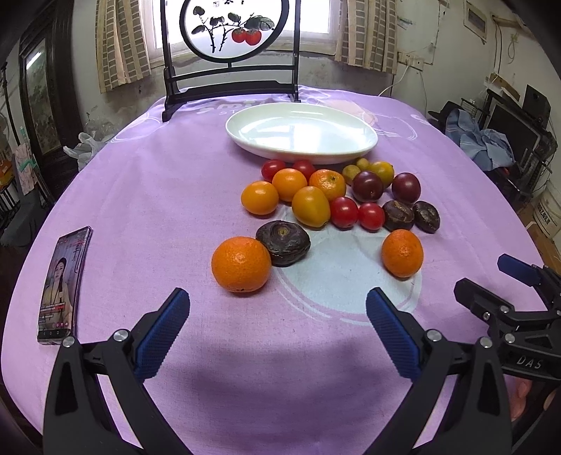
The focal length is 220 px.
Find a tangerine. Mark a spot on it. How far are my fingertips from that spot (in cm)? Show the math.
Where the fingertips would meet: pixel (276, 286), depth ≈ 13.1 cm
Tangerine: pixel (240, 263), depth ≈ 14.5 cm
Forward = object depth - fingertip depth = 14.5 - 13.1 = 1.4 cm
Right of the fingertips ≈ -2.5 cm
Down from the fingertips ≈ -1.2 cm
Straight-line distance = sqrt(forward^2 + right^2 + down^2) = sqrt(1.4^2 + (-2.5)^2 + (-1.2)^2) = 3.1 cm
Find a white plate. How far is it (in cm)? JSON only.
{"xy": [287, 131], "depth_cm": 35.7}
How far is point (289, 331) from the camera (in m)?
0.147
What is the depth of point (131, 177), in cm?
27.3
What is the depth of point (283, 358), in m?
0.133
